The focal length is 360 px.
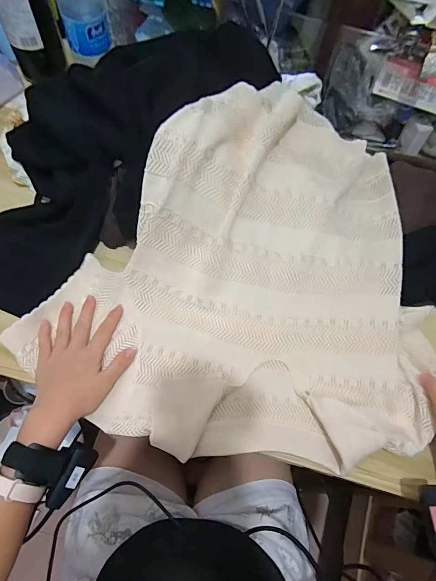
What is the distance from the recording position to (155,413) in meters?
0.384

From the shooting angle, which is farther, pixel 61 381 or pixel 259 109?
pixel 259 109

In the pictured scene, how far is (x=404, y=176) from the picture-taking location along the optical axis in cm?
58.3

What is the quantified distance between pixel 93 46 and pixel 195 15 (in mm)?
153

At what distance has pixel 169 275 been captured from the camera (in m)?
0.462

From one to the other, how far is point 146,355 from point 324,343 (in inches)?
8.69

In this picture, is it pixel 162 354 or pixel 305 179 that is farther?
pixel 305 179

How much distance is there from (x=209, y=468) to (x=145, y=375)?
23.7 cm

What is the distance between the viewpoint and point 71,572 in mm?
431

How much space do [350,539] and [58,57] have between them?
3.577 feet

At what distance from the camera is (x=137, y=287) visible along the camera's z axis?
45.9cm

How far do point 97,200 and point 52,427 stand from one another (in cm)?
28.8

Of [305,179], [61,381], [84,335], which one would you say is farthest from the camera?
[305,179]

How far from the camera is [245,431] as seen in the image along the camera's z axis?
0.399 m

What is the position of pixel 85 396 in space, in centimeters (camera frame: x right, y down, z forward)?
(-14.6, 11.8, 37.8)

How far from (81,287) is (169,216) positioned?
0.485 ft

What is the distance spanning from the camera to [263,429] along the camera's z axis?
401 mm

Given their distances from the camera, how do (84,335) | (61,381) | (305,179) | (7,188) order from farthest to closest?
1. (7,188)
2. (305,179)
3. (84,335)
4. (61,381)

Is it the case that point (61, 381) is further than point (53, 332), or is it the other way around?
point (53, 332)

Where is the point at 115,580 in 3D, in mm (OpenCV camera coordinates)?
(-135, 382, 408)

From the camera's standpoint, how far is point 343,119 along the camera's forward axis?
0.625m

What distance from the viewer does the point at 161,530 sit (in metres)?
0.457

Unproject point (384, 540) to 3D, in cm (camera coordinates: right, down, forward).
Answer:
(34.0, 51.1, 66.0)
